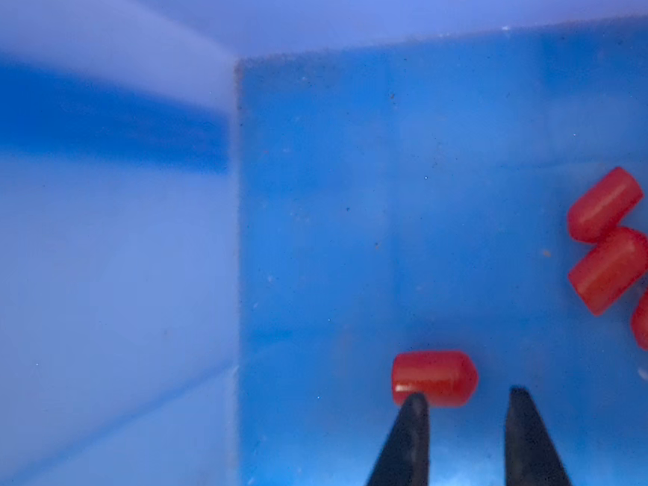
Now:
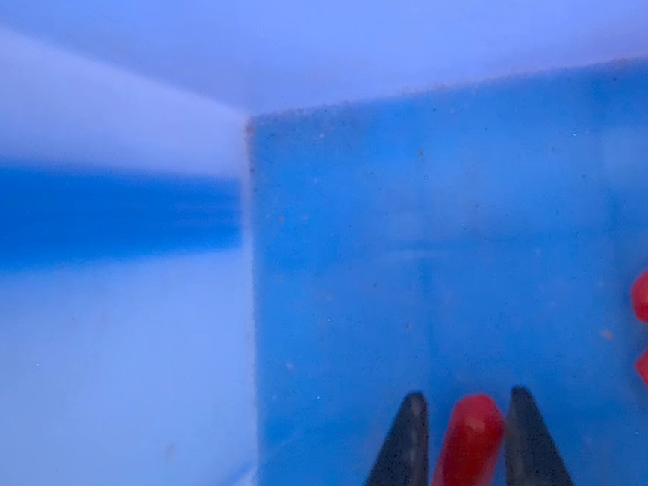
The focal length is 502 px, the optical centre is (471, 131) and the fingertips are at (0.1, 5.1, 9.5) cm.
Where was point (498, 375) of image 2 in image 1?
[453, 289]
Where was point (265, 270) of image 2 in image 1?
[247, 194]
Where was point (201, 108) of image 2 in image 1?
[197, 45]
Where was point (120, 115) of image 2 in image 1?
[130, 40]
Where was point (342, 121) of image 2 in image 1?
[323, 66]
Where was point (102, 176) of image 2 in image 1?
[115, 91]
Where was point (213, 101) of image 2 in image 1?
[208, 39]
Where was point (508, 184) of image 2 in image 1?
[466, 126]
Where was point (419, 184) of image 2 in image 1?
[388, 124]
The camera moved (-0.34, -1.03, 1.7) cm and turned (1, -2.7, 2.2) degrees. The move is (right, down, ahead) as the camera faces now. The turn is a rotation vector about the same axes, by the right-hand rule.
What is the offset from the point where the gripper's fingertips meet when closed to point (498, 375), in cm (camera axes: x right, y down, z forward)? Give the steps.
Same point in image 1: (453, 289)
Lens distortion: small
Without the rotation = (453, 289) rotated by (-1, 2.7, -2.2) degrees = (483, 299)
Disparity in y = 299 − 375 = -76 px
Pixels from centre = 299 − 131 = 168 px
Depth = (focal length × move down − pixels from centre × move ahead) ÷ disparity = (502 × (-1.03) − 168 × 1.7) ÷ (-76) = (-517.06 − 285.6) ÷ (-76) = -802.66 ÷ (-76) = 10.6 cm
Right of the camera ≈ 0.6 cm
Down from the camera ≈ 4.8 cm
From the fingertips = (right, down, depth) − fingertips = (0.6, 4.8, 10.6) − (0.1, 5.1, 9.5) = (0.5, -0.3, 1.1) cm
Between the fingers? maybe
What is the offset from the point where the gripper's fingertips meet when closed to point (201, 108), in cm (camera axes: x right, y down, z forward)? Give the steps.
Same point in image 1: (197, 45)
Lens distortion: small, but non-square pixels can throw off triangulation
Estimated depth ≈ 10.8 cm
Right of the camera = (x − centre x) × depth ÷ focal length = (201 − 471) × 10.8 ÷ 502 = -5.8 cm
Down from the camera = (y − centre y) × depth ÷ focal length = (108 − 131) × 10.8 ÷ 502 = -0.5 cm
From the fingertips = (right, down, depth) − fingertips = (-5.8, -0.5, 10.8) − (0.1, 5.1, 9.5) = (-5.9, -5.6, 1.3) cm
Between the fingers? no
